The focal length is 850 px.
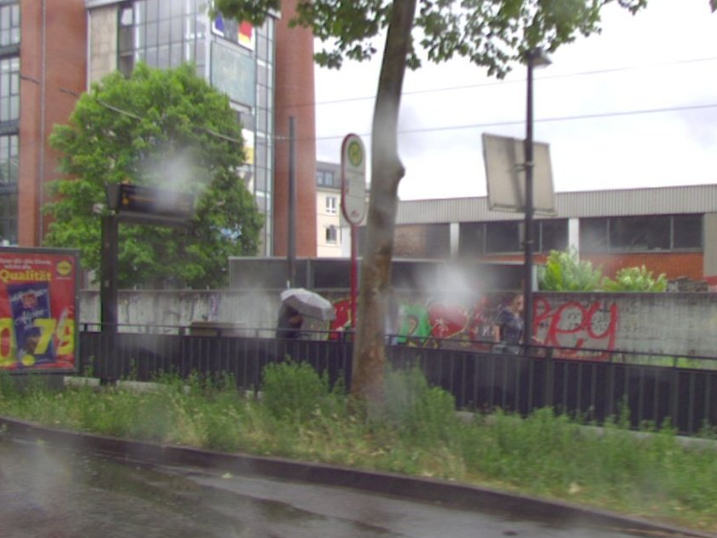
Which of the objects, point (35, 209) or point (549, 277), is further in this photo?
point (35, 209)

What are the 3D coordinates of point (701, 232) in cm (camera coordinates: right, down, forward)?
(1160, -121, 2827)

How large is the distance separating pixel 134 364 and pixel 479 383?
15.0 feet

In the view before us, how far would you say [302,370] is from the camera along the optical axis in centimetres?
1150

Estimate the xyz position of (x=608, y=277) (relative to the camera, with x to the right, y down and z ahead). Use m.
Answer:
(6.35, 0.21, 21.31)

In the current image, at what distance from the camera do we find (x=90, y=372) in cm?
1215

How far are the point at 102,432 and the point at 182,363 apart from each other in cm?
298

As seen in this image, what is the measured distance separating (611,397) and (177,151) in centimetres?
3362

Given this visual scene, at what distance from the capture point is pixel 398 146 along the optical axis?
9274 millimetres

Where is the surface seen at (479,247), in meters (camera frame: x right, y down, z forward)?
(4.63, -0.80, 32.20)

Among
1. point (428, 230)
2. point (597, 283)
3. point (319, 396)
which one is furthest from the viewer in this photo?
point (428, 230)

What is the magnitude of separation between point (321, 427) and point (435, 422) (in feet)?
4.04

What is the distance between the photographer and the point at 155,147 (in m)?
43.0

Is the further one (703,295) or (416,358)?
(703,295)

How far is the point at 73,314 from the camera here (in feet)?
43.9

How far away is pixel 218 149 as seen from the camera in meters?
39.2

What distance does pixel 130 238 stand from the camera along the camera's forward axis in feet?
123

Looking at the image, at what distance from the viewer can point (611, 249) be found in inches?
1017

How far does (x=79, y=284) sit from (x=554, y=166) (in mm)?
7540

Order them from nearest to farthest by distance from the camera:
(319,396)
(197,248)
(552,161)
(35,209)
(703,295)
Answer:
(319,396) → (552,161) → (703,295) → (197,248) → (35,209)

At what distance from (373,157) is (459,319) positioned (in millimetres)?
12446

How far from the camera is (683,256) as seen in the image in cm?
2464

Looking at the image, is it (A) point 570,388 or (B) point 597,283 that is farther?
(B) point 597,283
